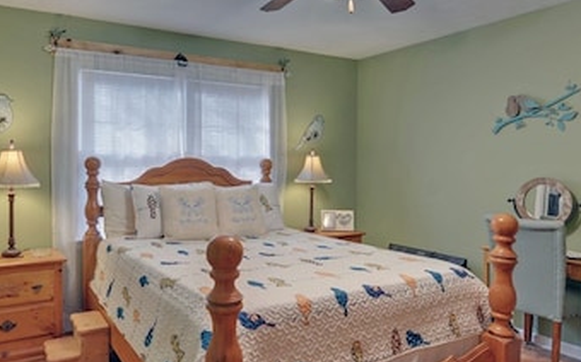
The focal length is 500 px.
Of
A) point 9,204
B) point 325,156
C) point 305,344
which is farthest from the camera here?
point 325,156

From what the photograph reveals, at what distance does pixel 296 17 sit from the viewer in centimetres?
373

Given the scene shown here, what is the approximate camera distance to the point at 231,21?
12.5ft

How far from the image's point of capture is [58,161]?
356cm

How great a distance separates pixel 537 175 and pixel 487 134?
50cm

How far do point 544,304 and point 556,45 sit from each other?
1753 mm

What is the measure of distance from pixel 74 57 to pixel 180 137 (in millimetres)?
966

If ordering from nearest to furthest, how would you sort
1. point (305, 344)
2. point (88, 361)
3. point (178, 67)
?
point (305, 344) < point (88, 361) < point (178, 67)

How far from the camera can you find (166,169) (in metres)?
3.86

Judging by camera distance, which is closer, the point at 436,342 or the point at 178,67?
the point at 436,342

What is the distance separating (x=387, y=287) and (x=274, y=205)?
6.30ft

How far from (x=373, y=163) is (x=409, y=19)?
5.06 ft

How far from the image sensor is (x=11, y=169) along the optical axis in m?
3.14

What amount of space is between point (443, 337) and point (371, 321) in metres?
0.43

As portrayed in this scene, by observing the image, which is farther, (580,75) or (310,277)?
(580,75)

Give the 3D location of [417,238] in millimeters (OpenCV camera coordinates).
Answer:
(1130, 524, 4455)

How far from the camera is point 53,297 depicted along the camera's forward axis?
3158 millimetres

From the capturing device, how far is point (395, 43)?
4.49 m

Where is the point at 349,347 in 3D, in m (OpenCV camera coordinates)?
(0.23, 0.66, 1.93)

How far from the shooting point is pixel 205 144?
417 centimetres

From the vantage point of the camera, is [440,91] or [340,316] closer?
[340,316]

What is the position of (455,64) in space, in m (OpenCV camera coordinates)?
(1.33, -0.93, 4.17)

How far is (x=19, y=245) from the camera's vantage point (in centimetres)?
342
